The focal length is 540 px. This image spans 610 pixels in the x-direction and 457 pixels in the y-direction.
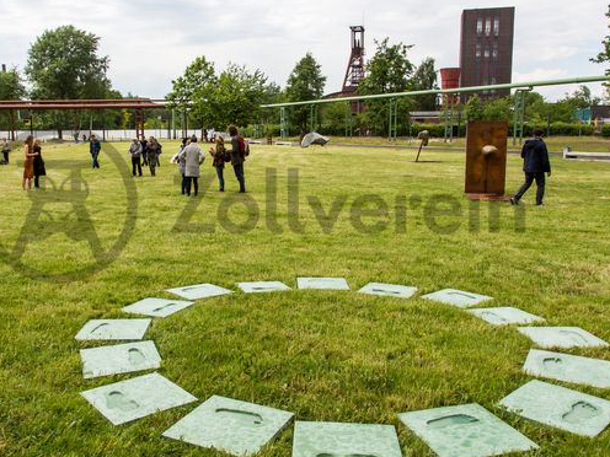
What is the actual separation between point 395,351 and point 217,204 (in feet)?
29.1

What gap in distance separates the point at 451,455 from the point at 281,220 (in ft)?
25.1

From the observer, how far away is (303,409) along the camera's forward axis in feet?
10.7

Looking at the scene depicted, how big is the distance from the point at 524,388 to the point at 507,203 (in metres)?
10.0

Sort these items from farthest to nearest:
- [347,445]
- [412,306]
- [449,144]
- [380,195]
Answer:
[449,144], [380,195], [412,306], [347,445]

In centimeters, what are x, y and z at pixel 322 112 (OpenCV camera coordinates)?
(227, -1539, 7182)

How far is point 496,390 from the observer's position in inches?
142

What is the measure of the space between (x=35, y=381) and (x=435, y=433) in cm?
247

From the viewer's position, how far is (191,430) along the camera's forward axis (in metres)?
2.97

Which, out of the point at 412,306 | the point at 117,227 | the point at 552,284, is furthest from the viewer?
the point at 117,227

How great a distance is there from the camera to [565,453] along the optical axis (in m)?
2.92

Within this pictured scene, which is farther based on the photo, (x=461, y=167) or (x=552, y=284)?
(x=461, y=167)

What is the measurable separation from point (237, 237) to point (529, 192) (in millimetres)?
9528

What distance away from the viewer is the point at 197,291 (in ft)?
18.2

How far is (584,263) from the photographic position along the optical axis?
23.7 feet

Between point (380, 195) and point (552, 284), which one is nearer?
point (552, 284)

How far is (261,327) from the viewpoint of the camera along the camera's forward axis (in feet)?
14.9

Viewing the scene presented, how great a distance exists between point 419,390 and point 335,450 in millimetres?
901

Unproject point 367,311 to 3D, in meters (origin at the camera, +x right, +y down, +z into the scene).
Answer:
(0.55, 0.75, 5.05)

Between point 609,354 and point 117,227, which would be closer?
point 609,354

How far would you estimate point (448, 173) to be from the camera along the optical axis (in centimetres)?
2099

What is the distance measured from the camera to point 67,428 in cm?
292

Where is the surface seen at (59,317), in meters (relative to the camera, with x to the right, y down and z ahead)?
(-2.14, 0.78, 4.60)
